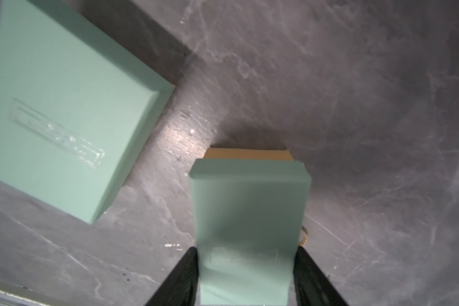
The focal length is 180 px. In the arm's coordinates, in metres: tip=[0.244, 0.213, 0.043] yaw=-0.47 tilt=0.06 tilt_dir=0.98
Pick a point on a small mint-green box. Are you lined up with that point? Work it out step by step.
Small mint-green box: at (250, 210)
Going straight down, the gripper lands at: (241, 257)
Gap right in the image ~ 0.003 m
Gap up in the image ~ 0.033 m
Image right, in the arm's axes = (cos(yaw), sin(yaw)) = (cos(-0.47), sin(-0.47)) = (0.892, -0.453)
Image up, in the arm's axes = (-sin(yaw), cos(yaw)) = (0.453, 0.892)
Move = gap right * image right + gap up * image up = 0.003 * (0.892, -0.453) + 0.033 * (0.453, 0.892) = (0.018, 0.028) m
Target = tip + move = (0.244, 0.213) + (0.018, 0.028) = (0.262, 0.241) m
Length of the move = sqrt(0.018**2 + 0.028**2) = 0.033 m
Lined up (within 0.02 m)? 0.033 >= 0.02, so no
